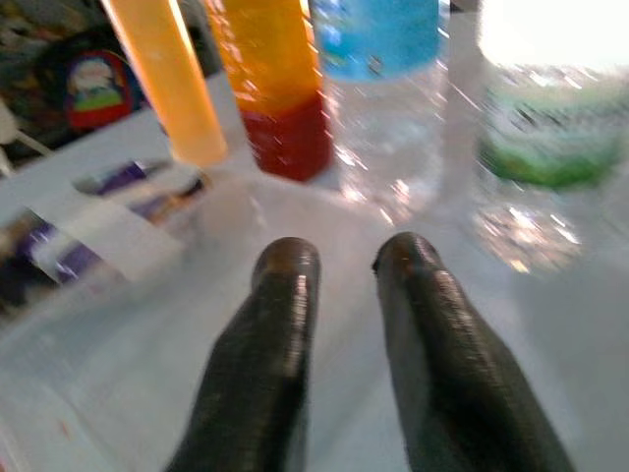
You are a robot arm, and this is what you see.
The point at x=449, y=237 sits 226 mm from the camera.
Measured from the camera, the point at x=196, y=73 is 316 mm away.
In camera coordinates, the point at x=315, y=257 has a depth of 92 mm.
